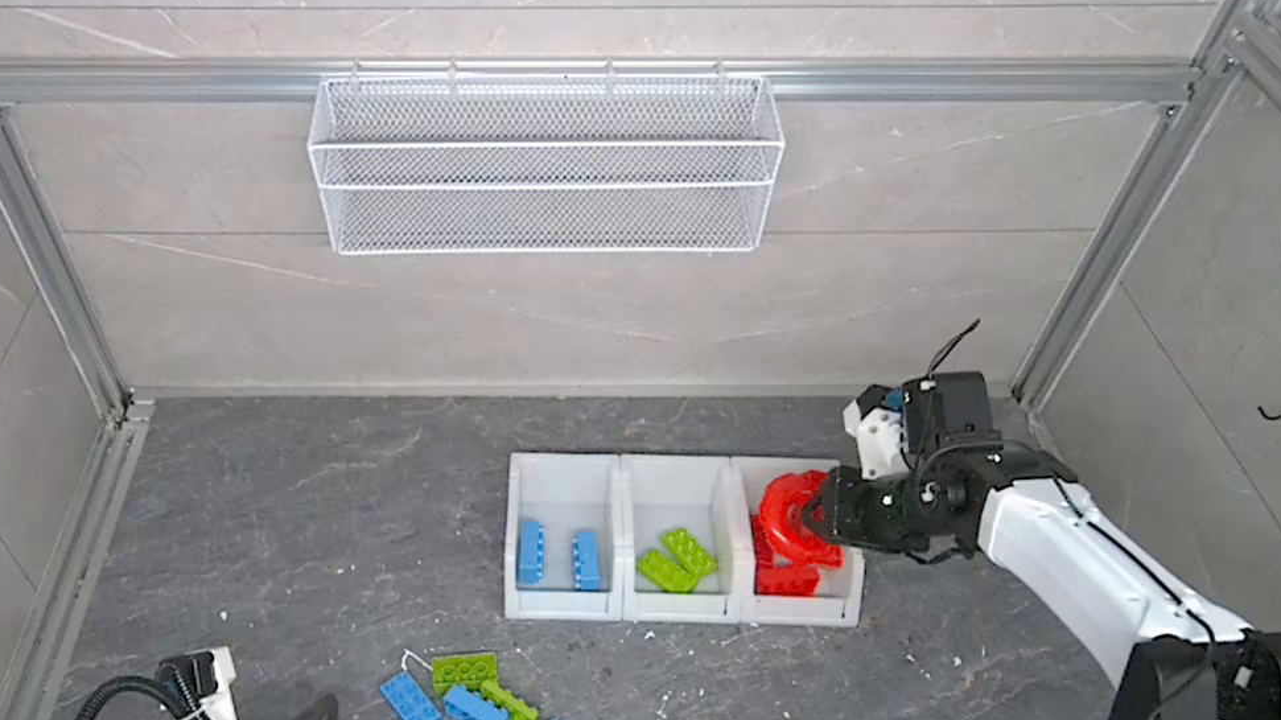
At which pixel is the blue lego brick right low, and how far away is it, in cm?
(588, 562), 103.1 cm
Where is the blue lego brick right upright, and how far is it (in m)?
(532, 535), 1.051 m
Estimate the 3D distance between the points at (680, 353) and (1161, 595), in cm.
73.6
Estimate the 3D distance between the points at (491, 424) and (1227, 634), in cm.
82.6
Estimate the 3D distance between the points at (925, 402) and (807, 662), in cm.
33.9
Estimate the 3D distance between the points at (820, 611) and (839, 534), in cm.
17.8
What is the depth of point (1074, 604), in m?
0.587
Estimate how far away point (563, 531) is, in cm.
108.6
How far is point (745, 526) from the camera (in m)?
1.004
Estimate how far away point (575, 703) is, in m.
0.961
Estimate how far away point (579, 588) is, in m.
1.029
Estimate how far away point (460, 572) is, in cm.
106.1
